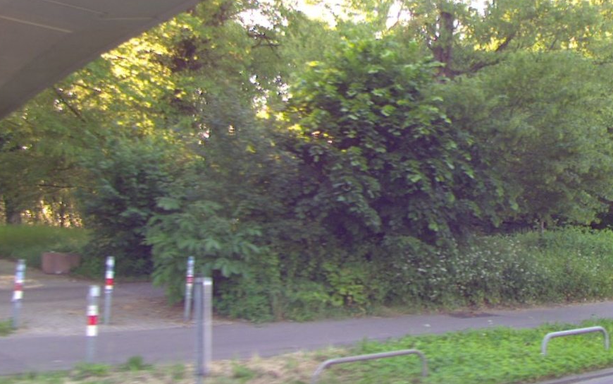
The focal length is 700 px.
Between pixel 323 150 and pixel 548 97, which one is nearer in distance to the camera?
pixel 323 150

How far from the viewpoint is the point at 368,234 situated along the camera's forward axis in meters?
13.0

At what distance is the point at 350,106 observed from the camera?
1270 centimetres

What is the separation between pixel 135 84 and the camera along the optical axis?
22.0m

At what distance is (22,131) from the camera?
2648 cm

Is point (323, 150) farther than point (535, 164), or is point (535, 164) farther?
point (535, 164)

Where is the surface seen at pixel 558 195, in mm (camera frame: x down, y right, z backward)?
(86, 5406, -14799)

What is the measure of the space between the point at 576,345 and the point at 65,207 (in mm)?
22267

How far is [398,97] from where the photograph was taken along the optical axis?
1334 cm

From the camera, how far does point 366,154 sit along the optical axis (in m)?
12.9

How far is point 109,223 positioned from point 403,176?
8.30 m

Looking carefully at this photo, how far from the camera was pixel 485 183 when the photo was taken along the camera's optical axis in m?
13.1

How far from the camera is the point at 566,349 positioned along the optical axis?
8670 mm

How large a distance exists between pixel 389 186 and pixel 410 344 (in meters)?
4.35

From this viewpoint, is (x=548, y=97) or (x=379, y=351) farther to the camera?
(x=548, y=97)

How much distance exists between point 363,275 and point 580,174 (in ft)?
21.8

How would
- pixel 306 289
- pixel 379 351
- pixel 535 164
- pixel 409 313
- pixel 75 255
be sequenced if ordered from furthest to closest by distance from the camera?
pixel 75 255 > pixel 535 164 > pixel 409 313 > pixel 306 289 > pixel 379 351

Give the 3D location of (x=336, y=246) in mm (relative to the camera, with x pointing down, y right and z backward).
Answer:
(952, 553, -12721)

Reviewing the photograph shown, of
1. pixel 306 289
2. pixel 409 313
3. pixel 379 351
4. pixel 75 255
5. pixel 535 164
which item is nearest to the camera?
pixel 379 351

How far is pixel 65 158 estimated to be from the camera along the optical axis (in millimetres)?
20308

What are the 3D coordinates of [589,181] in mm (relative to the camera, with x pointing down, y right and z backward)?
(-241, 6409, -15648)

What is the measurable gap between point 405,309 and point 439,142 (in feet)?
10.1

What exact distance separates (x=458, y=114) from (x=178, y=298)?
599 centimetres
